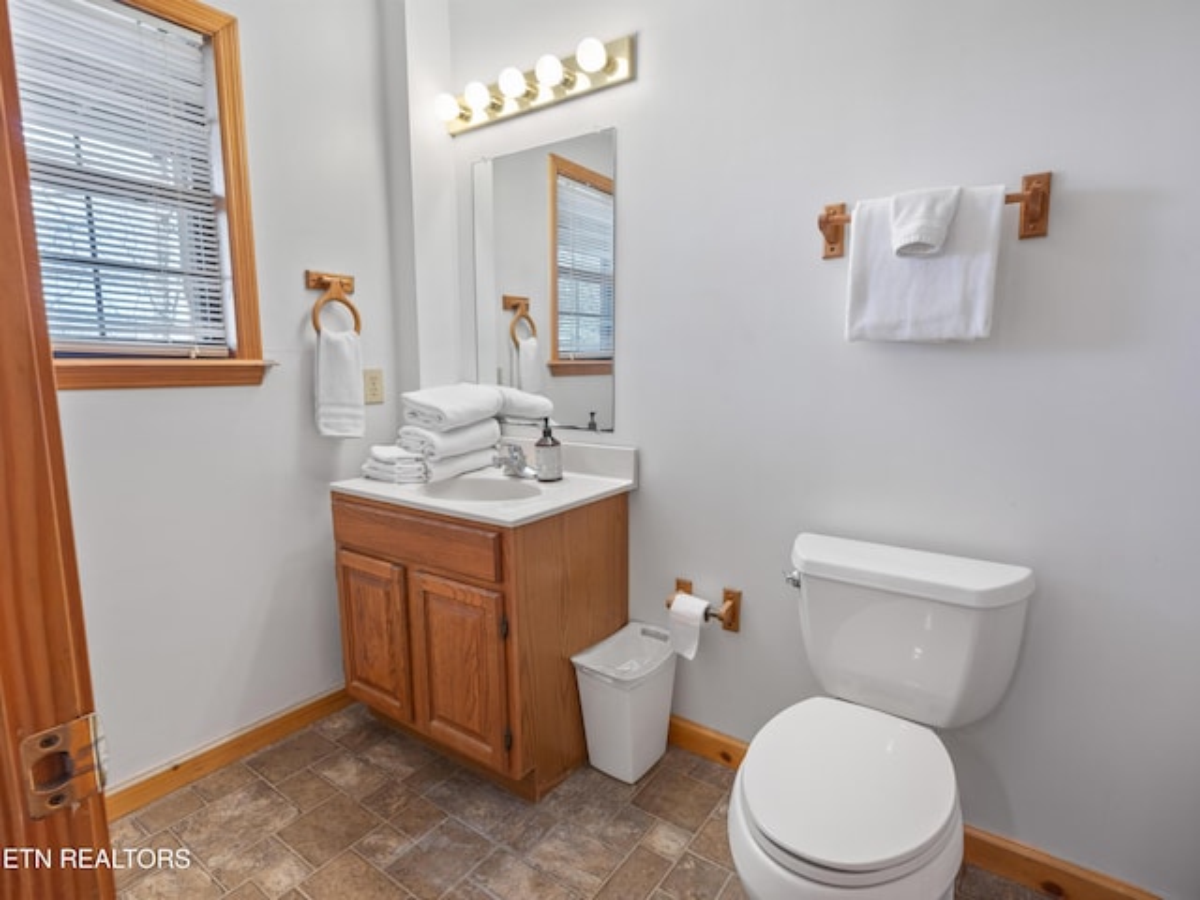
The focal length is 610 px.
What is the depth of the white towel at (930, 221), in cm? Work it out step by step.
Endpoints: (890, 205), (958, 205)
Actual size ~ 14.4 cm
Size in pixels = 958 - 890 = 68 px
Distance from the camera = focal length * actual size / size in pixels = 610 * 14.4 / 68 = 129.2 cm
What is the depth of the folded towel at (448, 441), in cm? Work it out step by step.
Endpoints: (397, 444), (500, 436)
Actual size ~ 33.0 cm
Size in pixels = sqrt((500 - 397)**2 + (444 - 436)**2) = 103 px
Distance from the camera = focal length * actual size / size in pixels = 610 * 33.0 / 103 = 195.4 cm
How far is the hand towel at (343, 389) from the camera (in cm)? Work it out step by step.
Endpoints: (340, 330), (340, 438)
Actual size ~ 34.9 cm
Size in pixels = 438 - 330 = 108 px
Distance from the camera = focal length * actual size / size in pixels = 610 * 34.9 / 108 = 197.1 cm
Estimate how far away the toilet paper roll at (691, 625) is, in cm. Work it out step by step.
Endpoints: (696, 596), (678, 655)
Actual size ~ 17.9 cm
Size in pixels = sqrt((696 - 678)**2 + (655 - 596)**2) = 62 px
Distance from the camera = focal length * actual size / size in pixels = 610 * 17.9 / 62 = 176.1 cm
